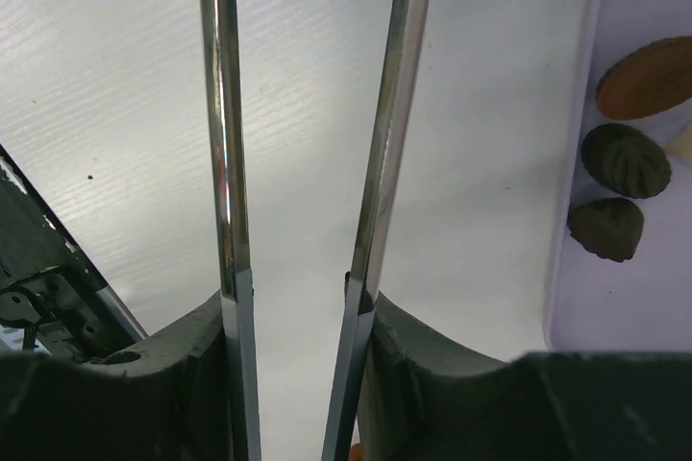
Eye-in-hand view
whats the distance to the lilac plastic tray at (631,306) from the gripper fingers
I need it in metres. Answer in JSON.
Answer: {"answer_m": 0.188}
